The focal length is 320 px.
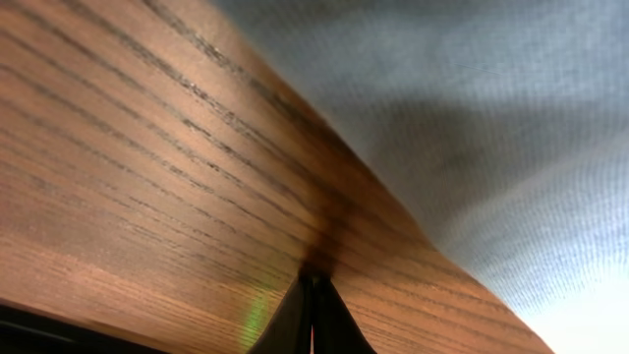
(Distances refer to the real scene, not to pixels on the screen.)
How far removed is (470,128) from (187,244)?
76 mm

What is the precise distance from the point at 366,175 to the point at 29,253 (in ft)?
0.374

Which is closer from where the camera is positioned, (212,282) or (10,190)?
(10,190)

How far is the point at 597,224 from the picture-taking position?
6.3cm

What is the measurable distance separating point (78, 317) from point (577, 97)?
0.644ft

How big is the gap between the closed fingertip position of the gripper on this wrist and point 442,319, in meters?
0.046

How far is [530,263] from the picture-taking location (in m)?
0.074

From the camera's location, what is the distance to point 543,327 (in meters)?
0.097

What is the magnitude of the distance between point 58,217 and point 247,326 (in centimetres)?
8.1

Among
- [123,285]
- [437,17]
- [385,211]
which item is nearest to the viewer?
[437,17]

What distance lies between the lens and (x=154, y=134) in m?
0.061

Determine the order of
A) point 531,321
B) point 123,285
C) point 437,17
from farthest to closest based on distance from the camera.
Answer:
point 123,285 → point 531,321 → point 437,17

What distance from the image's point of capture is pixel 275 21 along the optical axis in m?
0.042

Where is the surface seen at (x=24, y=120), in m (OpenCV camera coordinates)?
(-0.057, -0.011, 0.061)

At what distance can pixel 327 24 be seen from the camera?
41 mm

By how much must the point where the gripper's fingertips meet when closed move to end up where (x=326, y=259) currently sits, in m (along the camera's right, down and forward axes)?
(0.004, -0.012, -0.009)

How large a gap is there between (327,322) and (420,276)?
0.032 m

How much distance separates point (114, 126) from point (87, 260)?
0.218ft

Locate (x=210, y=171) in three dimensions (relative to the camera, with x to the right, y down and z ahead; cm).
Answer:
(-2.2, -0.1, 6.6)

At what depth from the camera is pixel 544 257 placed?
0.072 meters

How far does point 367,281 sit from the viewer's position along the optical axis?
0.091 meters

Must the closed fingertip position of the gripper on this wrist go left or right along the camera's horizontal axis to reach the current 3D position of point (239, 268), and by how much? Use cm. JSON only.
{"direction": "left", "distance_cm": 2.2}

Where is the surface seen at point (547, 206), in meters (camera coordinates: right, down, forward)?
(0.044, 0.006, 0.061)

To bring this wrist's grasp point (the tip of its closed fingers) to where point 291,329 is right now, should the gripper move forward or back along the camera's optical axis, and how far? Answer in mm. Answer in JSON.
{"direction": "back", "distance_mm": 33}

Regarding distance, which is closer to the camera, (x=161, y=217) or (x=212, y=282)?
(x=161, y=217)

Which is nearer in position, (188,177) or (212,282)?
(188,177)

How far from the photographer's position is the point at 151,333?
15.5 cm
